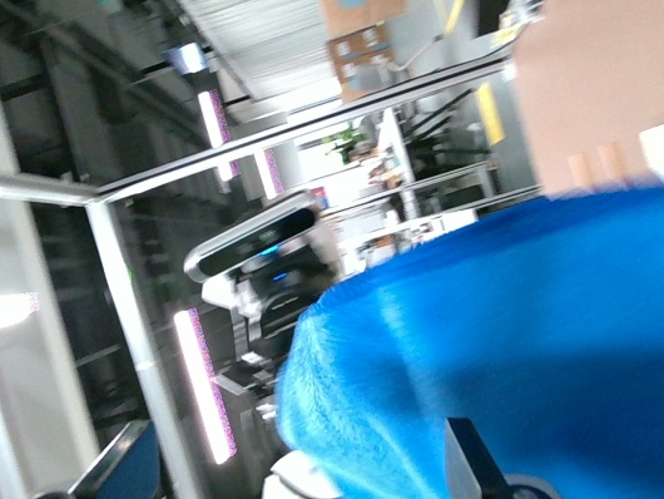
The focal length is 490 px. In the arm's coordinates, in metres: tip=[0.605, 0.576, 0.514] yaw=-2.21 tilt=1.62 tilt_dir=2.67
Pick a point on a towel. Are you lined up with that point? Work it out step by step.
Towel: pixel (579, 325)
Going straight down, the gripper lands at: (436, 392)
Error right in the picture ≈ -0.012 m, after correcting for the viewing angle (in raw pixels, the point is right of the landing spot)
Error up in the picture ≈ 0.002 m
Picture right, in the arm's axes = (cos(yaw), sin(yaw)) = (cos(-2.21), sin(-2.21)) = (-0.597, -0.803)
Picture up, in the arm's axes = (-sin(yaw), cos(yaw)) = (0.803, -0.597)
Move = error right × picture right + error up × picture up = -0.012 × (-0.597, -0.803) + 0.002 × (0.803, -0.597) = (0.009, 0.008) m
Goal = tip + move = (0.605, 0.576) + (0.009, 0.008) = (0.614, 0.584) m
Distance to move = √(0.009² + 0.008²) = 0.012 m
Lined up (within 0.02 m)? 0.012 < 0.02, so yes
